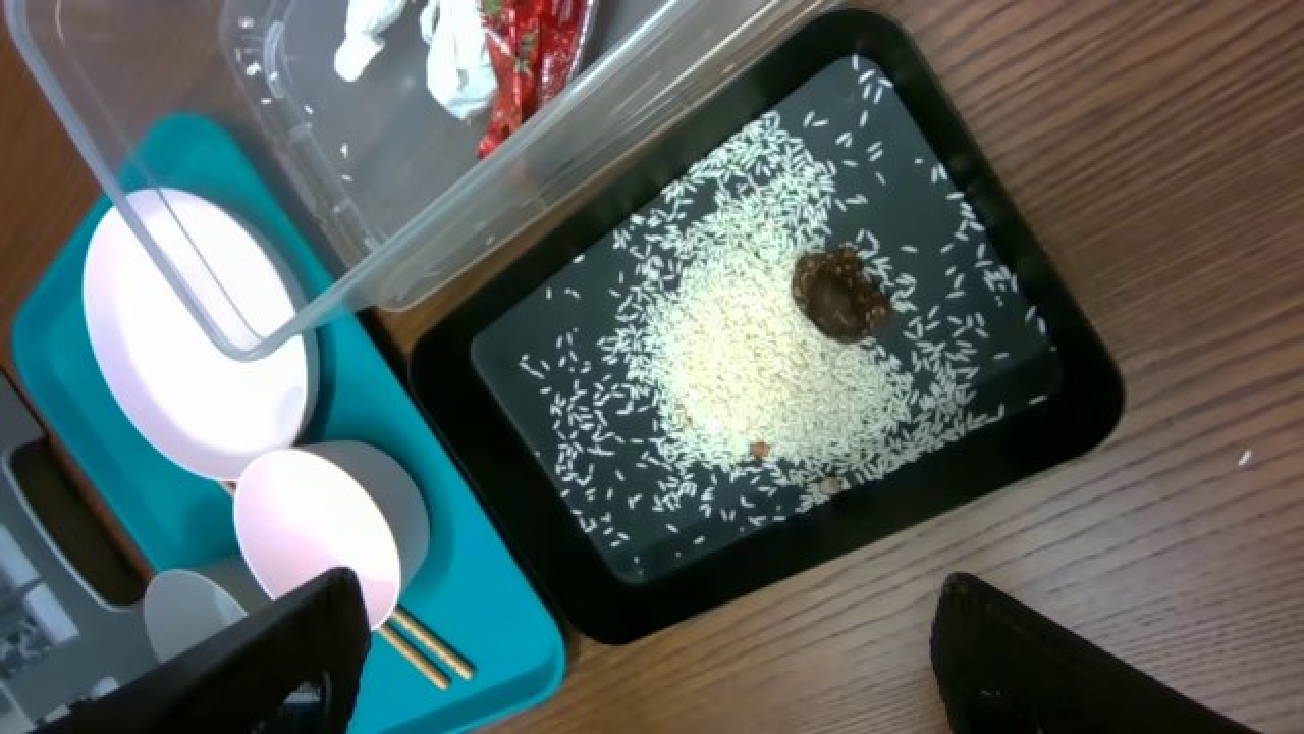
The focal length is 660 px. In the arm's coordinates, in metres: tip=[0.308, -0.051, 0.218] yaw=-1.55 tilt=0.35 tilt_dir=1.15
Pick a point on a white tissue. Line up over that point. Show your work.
White tissue: at (459, 78)
Going straight down, the gripper lands at: (802, 314)
Gap right in the image ≈ -0.153 m
Gap up in the image ≈ 0.100 m
Image right, in the arm's axes = (cos(yaw), sin(yaw)) = (cos(-1.55), sin(-1.55)) = (0.021, -1.000)
Image up, in the arm's axes = (-sin(yaw), cos(yaw)) = (1.000, 0.021)
Move = gap right * image right + gap up * image up = -0.153 * (0.021, -1.000) + 0.100 * (1.000, 0.021) = (0.097, 0.155) m
New position = tip + move = (0.308, -0.051) + (0.097, 0.155) = (0.405, 0.104) m
Length of the move = sqrt(0.097^2 + 0.155^2) = 0.183 m
Lined up before the move (within 0.02 m)? 0.183 >= 0.02, so no
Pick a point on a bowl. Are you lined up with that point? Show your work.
Bowl: at (329, 496)
Going straight down, the gripper lands at: (802, 314)
Gap right in the image ≈ -0.283 m
Gap up in the image ≈ -0.136 m
Image right, in the arm's axes = (cos(yaw), sin(yaw)) = (cos(-1.55), sin(-1.55)) = (0.021, -1.000)
Image up, in the arm's axes = (-sin(yaw), cos(yaw)) = (1.000, 0.021)
Move = gap right * image right + gap up * image up = -0.283 * (0.021, -1.000) + (-0.136) * (1.000, 0.021) = (-0.142, 0.280) m
New position = tip + move = (0.308, -0.051) + (-0.142, 0.280) = (0.166, 0.229) m
Length of the move = sqrt((-0.142)^2 + 0.280^2) = 0.314 m
Lined up (within 0.02 m)? 0.314 >= 0.02, so no
